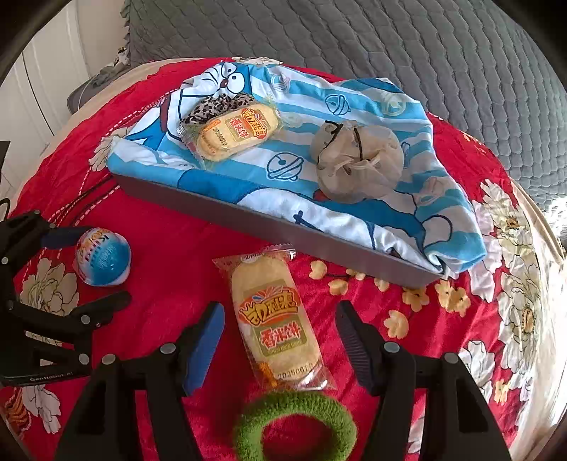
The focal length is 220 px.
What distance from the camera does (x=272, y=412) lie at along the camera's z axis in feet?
0.303

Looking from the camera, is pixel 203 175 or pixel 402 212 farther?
pixel 402 212

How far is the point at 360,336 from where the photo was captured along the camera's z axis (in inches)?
3.29

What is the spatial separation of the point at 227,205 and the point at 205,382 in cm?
11.9

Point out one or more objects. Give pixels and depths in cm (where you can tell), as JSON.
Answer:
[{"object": "grey quilt", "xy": [425, 53]}, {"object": "blue cartoon cloth", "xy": [354, 103], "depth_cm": 22.2}, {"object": "egg", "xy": [103, 261], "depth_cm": 11.9}, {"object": "yellow rice-cracker pack", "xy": [273, 319], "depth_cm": 11.9}, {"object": "grey tray", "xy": [248, 222], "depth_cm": 15.1}, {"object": "leopard scrunchie", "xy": [216, 105], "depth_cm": 20.7}]

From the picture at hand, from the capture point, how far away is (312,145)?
0.193 m

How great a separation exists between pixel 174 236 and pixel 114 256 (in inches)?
2.13

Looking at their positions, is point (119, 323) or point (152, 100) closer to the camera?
point (119, 323)

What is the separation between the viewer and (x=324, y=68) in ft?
1.206

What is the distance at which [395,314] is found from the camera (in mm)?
143

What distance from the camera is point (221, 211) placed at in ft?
0.493

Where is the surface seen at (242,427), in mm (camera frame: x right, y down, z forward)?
(-23, 102, 90)

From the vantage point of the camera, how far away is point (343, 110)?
24.1 centimetres

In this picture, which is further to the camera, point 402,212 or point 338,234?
point 402,212

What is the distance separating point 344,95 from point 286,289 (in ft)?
0.819

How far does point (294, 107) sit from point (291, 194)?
19.2 centimetres

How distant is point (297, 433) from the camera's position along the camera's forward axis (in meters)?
0.104

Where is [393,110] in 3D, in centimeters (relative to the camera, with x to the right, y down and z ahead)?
(13.7, -16.9, 20.3)
